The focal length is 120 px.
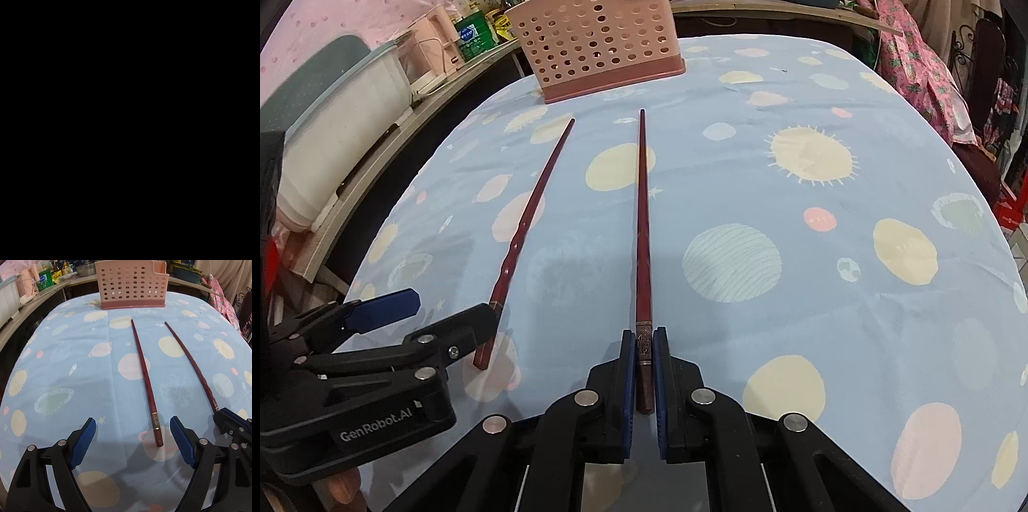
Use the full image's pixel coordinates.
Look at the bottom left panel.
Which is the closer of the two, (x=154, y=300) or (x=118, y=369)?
(x=118, y=369)

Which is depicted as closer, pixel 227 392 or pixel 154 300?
pixel 227 392

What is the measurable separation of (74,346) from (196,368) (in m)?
0.22

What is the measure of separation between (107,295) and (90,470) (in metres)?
0.35

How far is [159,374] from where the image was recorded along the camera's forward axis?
0.16 m

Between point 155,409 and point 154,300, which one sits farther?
point 154,300

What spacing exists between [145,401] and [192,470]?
0.353ft

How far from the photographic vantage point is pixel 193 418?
0.13 m

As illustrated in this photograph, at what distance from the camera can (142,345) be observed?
0.19 meters

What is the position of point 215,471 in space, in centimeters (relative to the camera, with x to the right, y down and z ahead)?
(11.3, 11.1, 8.9)

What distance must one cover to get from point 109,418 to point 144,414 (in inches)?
1.65

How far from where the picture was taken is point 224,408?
11.8 cm

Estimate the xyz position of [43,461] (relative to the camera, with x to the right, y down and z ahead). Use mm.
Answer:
(-62, 55, 59)

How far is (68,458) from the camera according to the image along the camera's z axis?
6.2cm

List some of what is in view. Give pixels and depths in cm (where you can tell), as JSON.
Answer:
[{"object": "green-labelled container", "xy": [44, 280]}, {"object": "pink perforated holder", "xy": [132, 285], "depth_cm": 21.6}, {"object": "blue planet-print tablecloth", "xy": [64, 360], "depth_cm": 18.5}]

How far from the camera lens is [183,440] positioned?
8.0 centimetres

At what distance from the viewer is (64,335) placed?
22.3 cm

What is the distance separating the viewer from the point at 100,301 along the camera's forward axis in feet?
1.02
